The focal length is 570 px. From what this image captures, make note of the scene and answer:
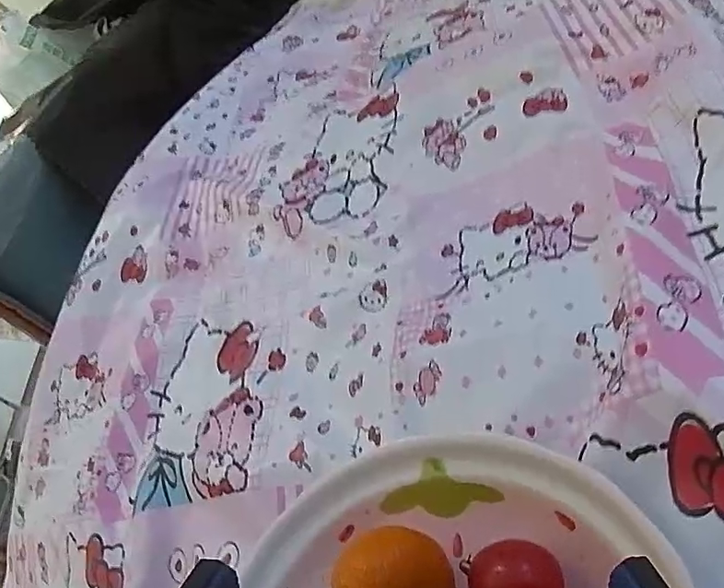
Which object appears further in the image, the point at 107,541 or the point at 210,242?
the point at 210,242

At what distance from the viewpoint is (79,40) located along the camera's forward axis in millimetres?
964

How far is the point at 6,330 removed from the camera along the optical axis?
0.805 meters

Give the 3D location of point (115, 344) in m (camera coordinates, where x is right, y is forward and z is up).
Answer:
(-0.185, 0.398, -0.030)

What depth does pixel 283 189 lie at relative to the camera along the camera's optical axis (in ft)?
1.351

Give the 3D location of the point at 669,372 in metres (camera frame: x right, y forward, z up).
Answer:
(0.099, 0.164, -0.022)

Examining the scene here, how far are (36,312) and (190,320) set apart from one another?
22.2 cm

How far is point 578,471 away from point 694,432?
1.56 inches

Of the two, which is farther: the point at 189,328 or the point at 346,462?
the point at 189,328

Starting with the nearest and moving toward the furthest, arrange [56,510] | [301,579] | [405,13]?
1. [301,579]
2. [56,510]
3. [405,13]

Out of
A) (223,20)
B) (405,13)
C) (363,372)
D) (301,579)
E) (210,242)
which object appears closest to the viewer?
(301,579)

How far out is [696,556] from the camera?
0.136 m

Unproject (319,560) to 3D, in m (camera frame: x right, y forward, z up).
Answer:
(-0.020, 0.217, -0.110)

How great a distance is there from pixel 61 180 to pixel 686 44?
1.855ft

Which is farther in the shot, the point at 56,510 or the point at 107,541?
the point at 56,510

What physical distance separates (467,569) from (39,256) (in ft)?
1.635

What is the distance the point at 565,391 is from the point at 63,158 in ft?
1.851

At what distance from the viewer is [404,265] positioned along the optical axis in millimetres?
293

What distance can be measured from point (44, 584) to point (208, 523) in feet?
0.611

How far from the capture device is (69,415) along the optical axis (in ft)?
1.259

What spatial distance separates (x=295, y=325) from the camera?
0.313 meters

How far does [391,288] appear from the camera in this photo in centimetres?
28.8

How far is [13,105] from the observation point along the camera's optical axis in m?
0.988
